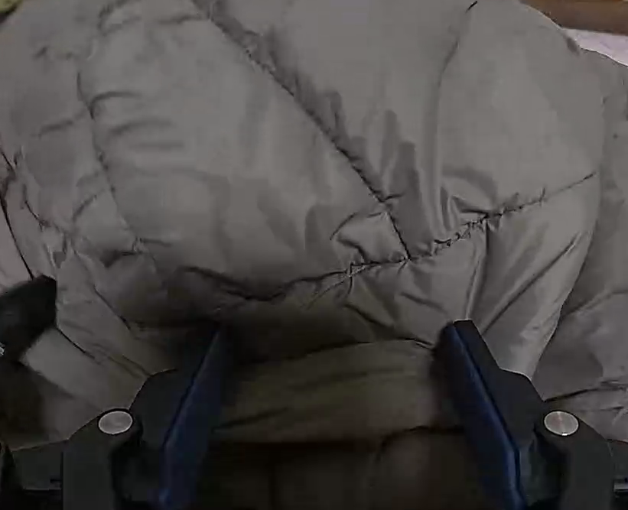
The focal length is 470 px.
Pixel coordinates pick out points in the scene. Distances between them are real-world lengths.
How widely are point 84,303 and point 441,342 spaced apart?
0.333 ft

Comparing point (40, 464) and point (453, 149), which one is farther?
point (453, 149)

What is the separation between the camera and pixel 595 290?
0.386ft

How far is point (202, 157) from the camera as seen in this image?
11.6cm

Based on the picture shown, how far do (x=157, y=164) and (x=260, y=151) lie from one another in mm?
29

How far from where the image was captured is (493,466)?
0.075 meters

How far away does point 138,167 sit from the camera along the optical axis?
0.397ft

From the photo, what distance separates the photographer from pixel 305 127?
0.377 feet

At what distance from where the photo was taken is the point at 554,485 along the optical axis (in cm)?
6.4

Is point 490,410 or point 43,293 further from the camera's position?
point 43,293

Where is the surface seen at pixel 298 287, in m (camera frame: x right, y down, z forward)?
(-0.004, 0.008, 0.111)

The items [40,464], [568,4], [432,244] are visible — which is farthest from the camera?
[568,4]

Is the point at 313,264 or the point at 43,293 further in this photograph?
the point at 43,293

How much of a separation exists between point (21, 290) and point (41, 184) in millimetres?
36

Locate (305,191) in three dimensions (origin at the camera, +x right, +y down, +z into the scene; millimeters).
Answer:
(-2, -15, 110)

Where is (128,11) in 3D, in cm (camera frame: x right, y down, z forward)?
(-6.7, -8.4, 14.0)

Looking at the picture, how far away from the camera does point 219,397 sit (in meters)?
0.102

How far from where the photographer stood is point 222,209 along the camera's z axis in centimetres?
11.3

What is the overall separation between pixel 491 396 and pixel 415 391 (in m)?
0.021

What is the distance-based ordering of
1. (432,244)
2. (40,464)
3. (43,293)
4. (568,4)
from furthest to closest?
1. (568,4)
2. (43,293)
3. (432,244)
4. (40,464)

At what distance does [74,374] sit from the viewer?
12.6 cm

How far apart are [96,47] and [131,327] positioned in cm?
9.4

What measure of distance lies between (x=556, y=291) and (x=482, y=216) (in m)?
0.027
